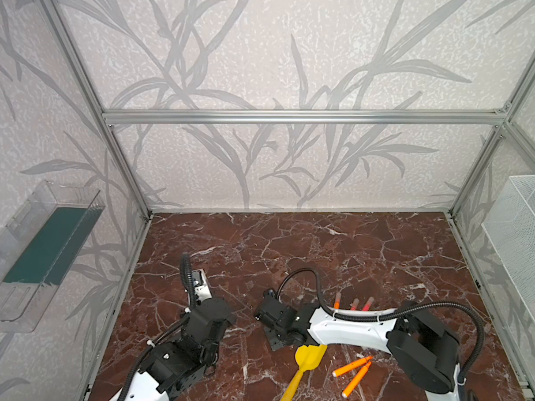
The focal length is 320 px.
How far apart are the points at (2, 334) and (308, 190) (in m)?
0.941
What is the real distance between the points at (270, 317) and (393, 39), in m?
0.761
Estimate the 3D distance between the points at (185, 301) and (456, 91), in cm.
101.2
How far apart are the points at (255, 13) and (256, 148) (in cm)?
37.9
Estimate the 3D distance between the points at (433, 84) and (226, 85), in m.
0.585
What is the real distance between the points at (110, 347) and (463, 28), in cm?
125.8
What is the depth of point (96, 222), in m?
0.769
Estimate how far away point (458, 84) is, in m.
0.927
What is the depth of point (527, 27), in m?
0.807
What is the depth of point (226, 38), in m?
0.826
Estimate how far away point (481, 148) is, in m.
1.071
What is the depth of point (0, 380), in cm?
65.3
